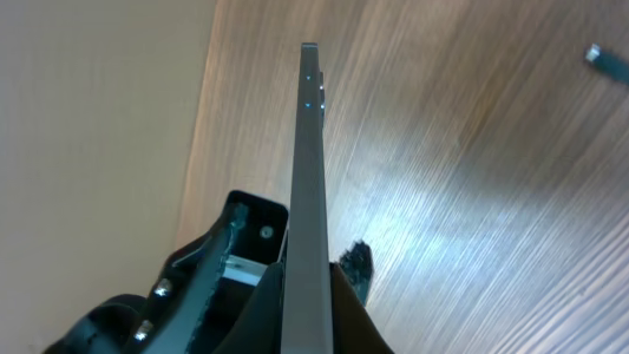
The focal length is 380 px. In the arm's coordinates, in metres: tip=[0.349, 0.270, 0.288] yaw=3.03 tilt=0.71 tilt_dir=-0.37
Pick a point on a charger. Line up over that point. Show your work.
Charger: at (624, 72)
Where the gripper would land: (535, 114)
Error right in the picture ≈ 0.052 m
Error up in the picture ≈ 0.037 m
Picture right, in the arm's axes = (cos(yaw), sin(yaw)) = (cos(3.03), sin(3.03)) = (-0.994, 0.111)
Picture up, in the arm's axes = (-sin(yaw), cos(yaw)) = (-0.111, -0.994)
Move = error right × picture right + error up × picture up = 0.052 × (-0.994, 0.111) + 0.037 × (-0.111, -0.994) = (-0.056, -0.031) m
New position = tip + move = (0.349, 0.270) + (-0.056, -0.031) = (0.293, 0.239) m
Length of the move = √((-0.056)² + (-0.031)²) = 0.064 m
Already lined up (within 0.02 m)? 0.064 ≥ 0.02, so no
